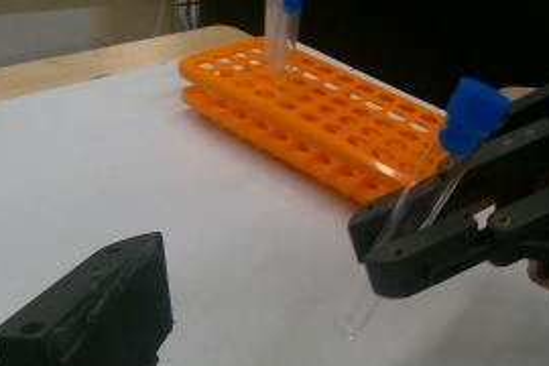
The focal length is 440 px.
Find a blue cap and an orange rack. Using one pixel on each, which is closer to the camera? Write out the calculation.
Blue cap: at (476, 108), depth: about 12.8 cm
Orange rack: at (342, 127), depth: about 34.2 cm
Depths: 12.8 < 34.2
Closer: blue cap
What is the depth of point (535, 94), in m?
0.183
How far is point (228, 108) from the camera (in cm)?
38.2
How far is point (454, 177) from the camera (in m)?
0.146
